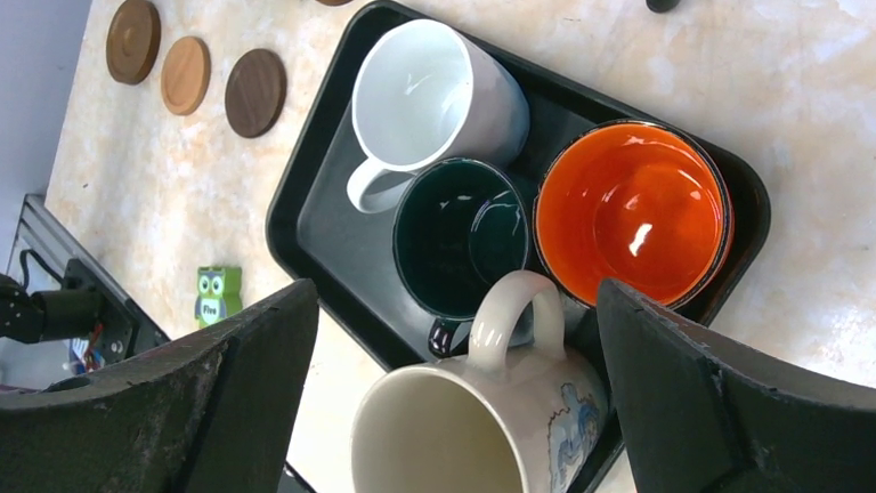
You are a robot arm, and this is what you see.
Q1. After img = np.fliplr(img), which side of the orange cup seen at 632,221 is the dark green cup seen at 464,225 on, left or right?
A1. right

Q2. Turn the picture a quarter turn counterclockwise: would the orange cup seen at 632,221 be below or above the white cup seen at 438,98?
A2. above

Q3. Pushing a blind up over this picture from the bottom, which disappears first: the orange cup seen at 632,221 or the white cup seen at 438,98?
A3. the orange cup

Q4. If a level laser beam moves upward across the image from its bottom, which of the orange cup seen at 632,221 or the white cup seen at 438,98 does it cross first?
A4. the orange cup

